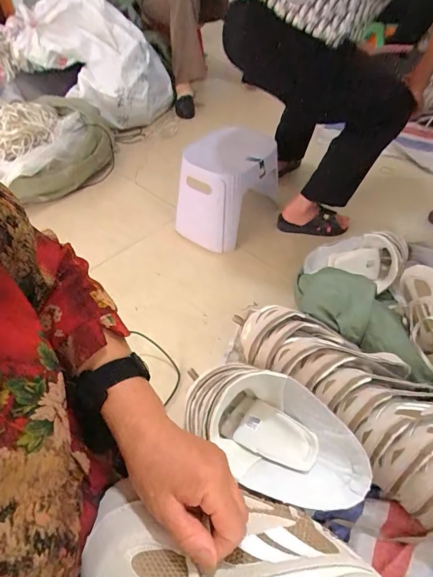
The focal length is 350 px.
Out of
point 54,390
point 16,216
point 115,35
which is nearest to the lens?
point 54,390

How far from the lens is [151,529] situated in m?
0.28

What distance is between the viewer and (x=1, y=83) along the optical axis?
155.9 centimetres

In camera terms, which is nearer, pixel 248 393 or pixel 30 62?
pixel 248 393

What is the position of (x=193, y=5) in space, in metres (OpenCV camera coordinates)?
(-0.089, -1.099, 1.372)

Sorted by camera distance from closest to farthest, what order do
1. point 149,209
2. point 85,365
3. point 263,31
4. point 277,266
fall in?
point 85,365, point 263,31, point 277,266, point 149,209

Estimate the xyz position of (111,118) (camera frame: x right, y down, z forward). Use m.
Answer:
(-0.418, -0.681, 1.412)

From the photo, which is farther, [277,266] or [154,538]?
[277,266]

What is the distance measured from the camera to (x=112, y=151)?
1.28 meters

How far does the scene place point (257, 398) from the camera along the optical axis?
690 mm

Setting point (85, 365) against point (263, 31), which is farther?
point (263, 31)

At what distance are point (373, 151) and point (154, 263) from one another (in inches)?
27.51

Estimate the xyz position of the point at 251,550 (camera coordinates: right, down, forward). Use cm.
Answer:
(2.8, 21.0, 28.3)

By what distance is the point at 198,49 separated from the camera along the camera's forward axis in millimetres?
1577

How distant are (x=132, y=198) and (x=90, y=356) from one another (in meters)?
0.95

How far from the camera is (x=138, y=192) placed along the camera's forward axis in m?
1.22

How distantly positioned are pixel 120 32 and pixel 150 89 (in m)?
0.23

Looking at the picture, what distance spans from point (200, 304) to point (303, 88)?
55.4cm

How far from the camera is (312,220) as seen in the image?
1086 millimetres

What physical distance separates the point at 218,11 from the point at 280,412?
1.66 metres

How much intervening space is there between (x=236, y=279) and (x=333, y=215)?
0.37 metres

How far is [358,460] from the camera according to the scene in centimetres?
54.9

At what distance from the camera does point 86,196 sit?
47.84 inches
